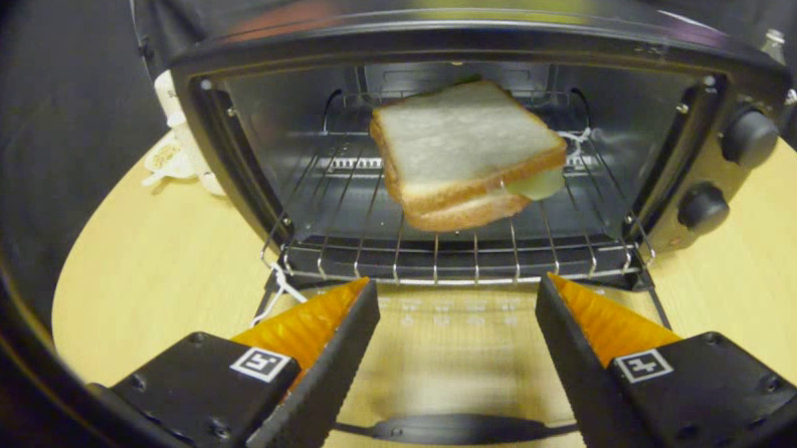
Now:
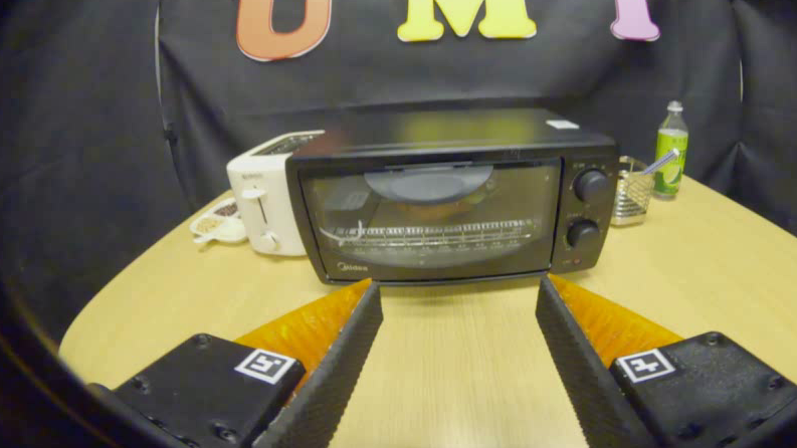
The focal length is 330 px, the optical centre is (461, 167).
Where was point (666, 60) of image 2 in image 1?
out of view
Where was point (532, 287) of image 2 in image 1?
hidden
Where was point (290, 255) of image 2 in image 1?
[247, 222]
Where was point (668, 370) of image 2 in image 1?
on the gripper
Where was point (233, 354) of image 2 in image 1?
on the gripper
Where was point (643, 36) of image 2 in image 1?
out of view
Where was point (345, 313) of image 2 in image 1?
on the gripper
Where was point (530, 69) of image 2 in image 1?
out of view
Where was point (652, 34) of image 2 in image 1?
out of view
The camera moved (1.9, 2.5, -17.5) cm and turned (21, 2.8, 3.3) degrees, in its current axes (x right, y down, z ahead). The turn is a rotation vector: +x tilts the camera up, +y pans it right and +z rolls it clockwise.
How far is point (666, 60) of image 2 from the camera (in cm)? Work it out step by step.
In image 1: out of view, so can't triangulate
Estimated depth ≈ 83.8 cm
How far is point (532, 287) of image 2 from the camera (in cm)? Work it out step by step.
In image 1: hidden, so can't triangulate
Estimated depth ≈ 32.6 cm
